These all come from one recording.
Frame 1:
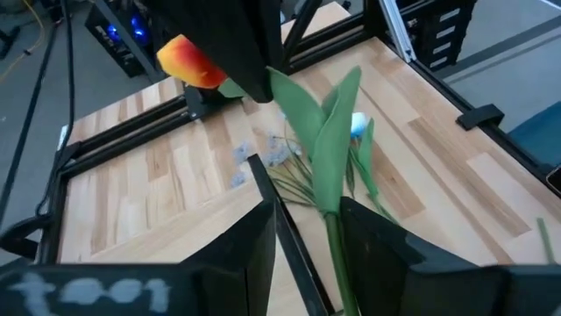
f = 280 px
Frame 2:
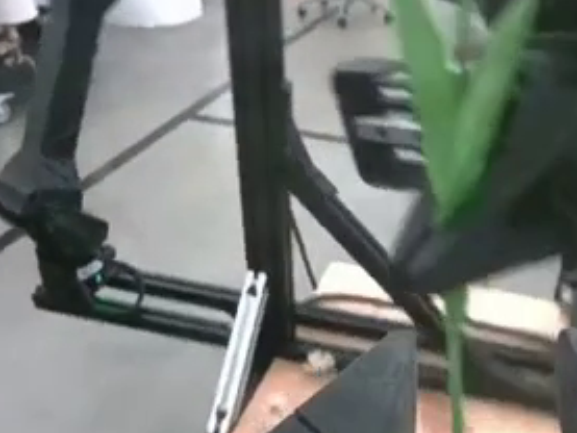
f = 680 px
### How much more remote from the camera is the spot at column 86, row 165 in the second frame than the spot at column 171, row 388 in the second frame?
The spot at column 86, row 165 in the second frame sits deeper in the scene than the spot at column 171, row 388 in the second frame, by 1139 mm.

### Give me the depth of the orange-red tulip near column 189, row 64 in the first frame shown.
Measured from the camera, the orange-red tulip near column 189, row 64 in the first frame shown is 146 mm away.

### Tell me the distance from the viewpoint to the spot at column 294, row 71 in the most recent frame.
The camera's distance to the spot at column 294, row 71 in the most recent frame comes out to 3881 mm.

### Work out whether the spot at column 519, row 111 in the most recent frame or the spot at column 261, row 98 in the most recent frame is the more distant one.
Of the spot at column 519, row 111 in the most recent frame and the spot at column 261, row 98 in the most recent frame, the camera is farther from the spot at column 261, row 98 in the most recent frame.

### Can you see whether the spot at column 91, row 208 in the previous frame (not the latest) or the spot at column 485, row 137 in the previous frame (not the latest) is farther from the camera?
Of the spot at column 91, row 208 in the previous frame (not the latest) and the spot at column 485, row 137 in the previous frame (not the latest), the one farther from the camera is the spot at column 91, row 208 in the previous frame (not the latest).

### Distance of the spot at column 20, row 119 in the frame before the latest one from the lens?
The spot at column 20, row 119 in the frame before the latest one appears at a camera distance of 2437 mm.

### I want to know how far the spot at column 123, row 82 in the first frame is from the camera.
The spot at column 123, row 82 in the first frame lies at roughly 2356 mm from the camera.

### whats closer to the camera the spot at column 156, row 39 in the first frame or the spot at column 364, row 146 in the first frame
Of the spot at column 156, row 39 in the first frame and the spot at column 364, row 146 in the first frame, the lower depth value goes to the spot at column 364, row 146 in the first frame.

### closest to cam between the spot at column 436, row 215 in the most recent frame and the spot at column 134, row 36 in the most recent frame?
Of the spot at column 436, row 215 in the most recent frame and the spot at column 134, row 36 in the most recent frame, the one in front from the camera's view is the spot at column 436, row 215 in the most recent frame.

